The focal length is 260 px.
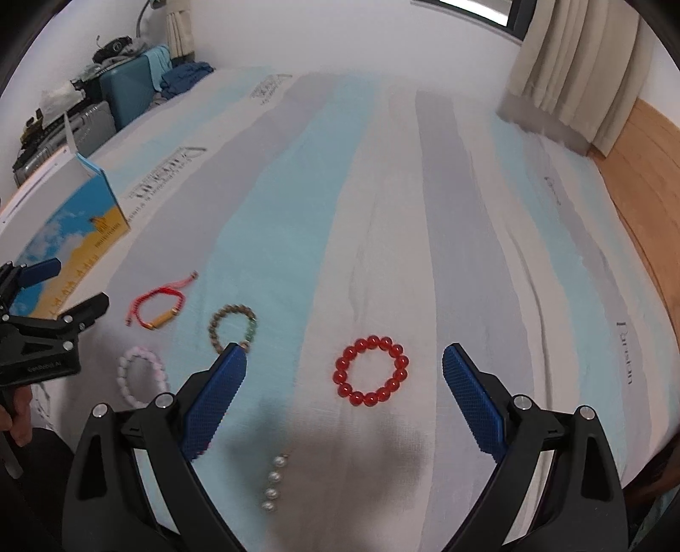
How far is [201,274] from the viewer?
0.943 feet

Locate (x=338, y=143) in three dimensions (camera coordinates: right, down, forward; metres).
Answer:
(-0.020, -0.298, 0.534)

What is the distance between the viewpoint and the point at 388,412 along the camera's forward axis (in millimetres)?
228

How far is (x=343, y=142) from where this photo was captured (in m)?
0.539

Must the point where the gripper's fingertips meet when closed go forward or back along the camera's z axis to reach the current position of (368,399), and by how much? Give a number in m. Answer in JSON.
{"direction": "forward", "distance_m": 0.102}

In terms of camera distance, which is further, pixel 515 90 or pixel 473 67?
pixel 473 67

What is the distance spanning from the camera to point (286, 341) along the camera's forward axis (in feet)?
0.841

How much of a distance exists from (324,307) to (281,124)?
53.0 cm

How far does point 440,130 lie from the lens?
0.667m

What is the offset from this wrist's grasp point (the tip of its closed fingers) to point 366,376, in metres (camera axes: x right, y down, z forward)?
(0.018, 0.063, 0.116)

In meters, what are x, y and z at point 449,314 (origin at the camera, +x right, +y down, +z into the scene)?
(0.124, 0.047, 0.300)

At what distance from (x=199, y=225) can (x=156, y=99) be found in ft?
3.226

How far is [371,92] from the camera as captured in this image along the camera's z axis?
30.12 inches

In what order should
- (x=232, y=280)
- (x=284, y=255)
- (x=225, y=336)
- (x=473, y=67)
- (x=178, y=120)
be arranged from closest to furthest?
(x=225, y=336)
(x=232, y=280)
(x=284, y=255)
(x=178, y=120)
(x=473, y=67)

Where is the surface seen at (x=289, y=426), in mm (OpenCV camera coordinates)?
(-54, 139, 210)

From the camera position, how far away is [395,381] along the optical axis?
0.243 m

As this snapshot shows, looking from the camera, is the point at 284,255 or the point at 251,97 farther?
the point at 251,97

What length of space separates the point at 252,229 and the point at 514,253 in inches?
16.94

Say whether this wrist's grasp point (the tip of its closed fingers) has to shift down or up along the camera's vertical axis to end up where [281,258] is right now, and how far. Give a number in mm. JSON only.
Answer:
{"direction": "up", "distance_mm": 59}

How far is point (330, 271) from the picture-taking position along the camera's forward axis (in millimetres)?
316

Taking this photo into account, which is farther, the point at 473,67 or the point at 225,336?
the point at 473,67

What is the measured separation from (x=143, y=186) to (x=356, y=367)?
20.27 inches

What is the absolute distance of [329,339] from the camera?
0.864 ft

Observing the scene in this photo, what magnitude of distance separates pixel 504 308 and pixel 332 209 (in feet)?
0.960

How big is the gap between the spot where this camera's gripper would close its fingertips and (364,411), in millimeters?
134

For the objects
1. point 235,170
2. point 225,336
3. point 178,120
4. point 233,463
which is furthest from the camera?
point 178,120

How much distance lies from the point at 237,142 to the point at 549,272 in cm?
70.1
